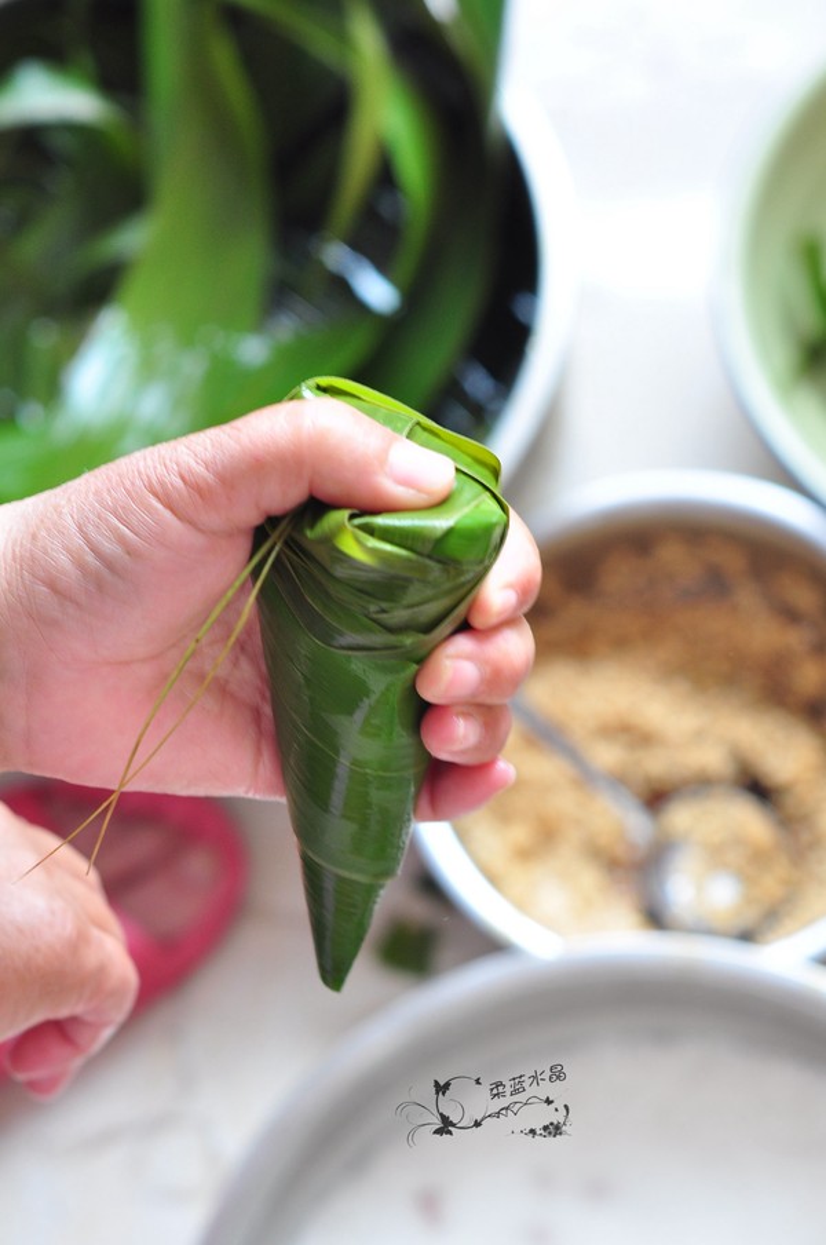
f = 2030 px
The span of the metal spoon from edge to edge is 46 mm.
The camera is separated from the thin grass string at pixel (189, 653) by 439 mm.
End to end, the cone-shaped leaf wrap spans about 125 mm.
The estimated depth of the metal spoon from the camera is 709 mm.
